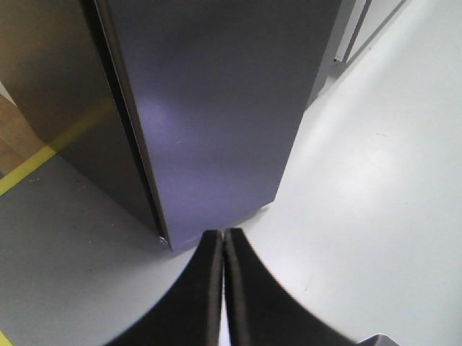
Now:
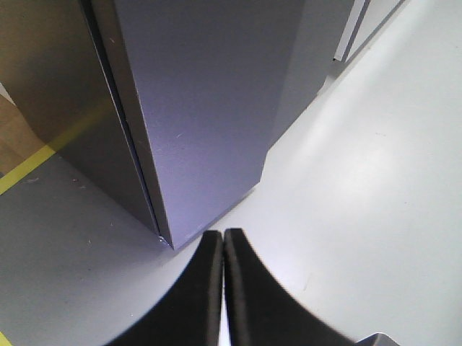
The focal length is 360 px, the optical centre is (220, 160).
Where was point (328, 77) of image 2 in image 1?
[328, 78]
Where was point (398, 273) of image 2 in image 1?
[398, 274]
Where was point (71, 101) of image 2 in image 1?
[71, 102]
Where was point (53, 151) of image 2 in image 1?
[53, 152]
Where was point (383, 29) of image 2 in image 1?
[384, 30]
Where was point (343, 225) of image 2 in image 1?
[344, 226]
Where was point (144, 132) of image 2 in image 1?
[143, 132]
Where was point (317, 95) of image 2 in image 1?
[318, 96]
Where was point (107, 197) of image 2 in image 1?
[107, 198]
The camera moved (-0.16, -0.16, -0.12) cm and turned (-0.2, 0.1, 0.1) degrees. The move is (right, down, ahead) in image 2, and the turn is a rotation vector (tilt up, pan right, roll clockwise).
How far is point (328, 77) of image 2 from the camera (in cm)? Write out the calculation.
In image 1: (328, 78)
Lens distortion: small
With the camera's turn undone = (328, 78) rotated by (0.2, -0.1, -0.1) degrees = (327, 77)
Disparity in x = 327 - 328 = -1 px, too small to triangulate
Depth by eye: about 151.5 cm
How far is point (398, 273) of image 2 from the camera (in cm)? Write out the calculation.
In image 1: (398, 274)
Lens distortion: small
With the camera's turn undone = (398, 274) rotated by (0.2, -0.1, -0.1) degrees = (397, 272)
Disparity in x = 397 - 398 = -1 px, too small to triangulate
Depth by eye: about 106.9 cm
